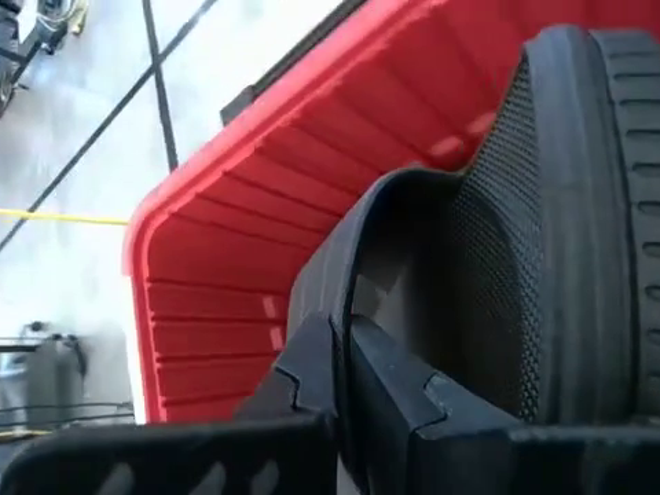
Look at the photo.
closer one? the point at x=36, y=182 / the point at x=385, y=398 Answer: The point at x=385, y=398
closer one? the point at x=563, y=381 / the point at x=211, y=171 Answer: The point at x=563, y=381
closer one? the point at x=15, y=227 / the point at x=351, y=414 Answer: The point at x=351, y=414
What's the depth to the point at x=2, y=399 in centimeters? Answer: 255.4 centimetres
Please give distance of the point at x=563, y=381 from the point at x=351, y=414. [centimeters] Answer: 4.5 centimetres
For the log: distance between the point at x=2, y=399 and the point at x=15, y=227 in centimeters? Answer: 132.3 centimetres
